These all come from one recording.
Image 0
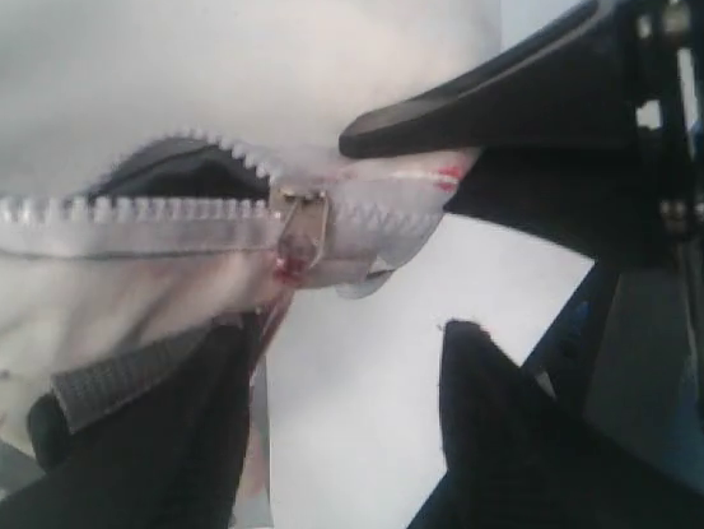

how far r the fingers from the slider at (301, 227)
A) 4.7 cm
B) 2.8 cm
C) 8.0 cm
B)
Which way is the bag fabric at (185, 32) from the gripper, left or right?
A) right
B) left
B)
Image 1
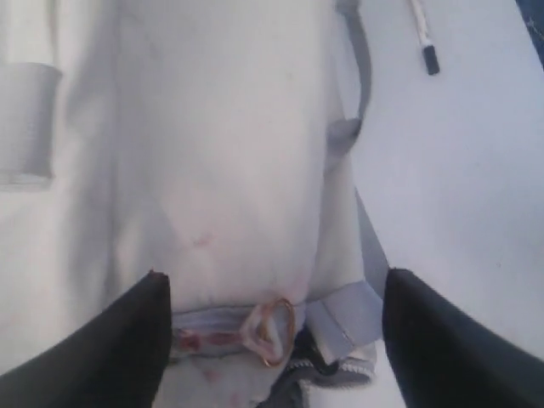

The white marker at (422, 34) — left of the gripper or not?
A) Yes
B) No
B)
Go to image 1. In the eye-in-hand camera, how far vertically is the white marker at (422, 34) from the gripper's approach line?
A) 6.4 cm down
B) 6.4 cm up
B)
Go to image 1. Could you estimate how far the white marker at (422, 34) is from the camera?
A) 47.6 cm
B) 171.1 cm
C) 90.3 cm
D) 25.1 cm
A)
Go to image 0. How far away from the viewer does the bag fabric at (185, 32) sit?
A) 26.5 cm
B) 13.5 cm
A)
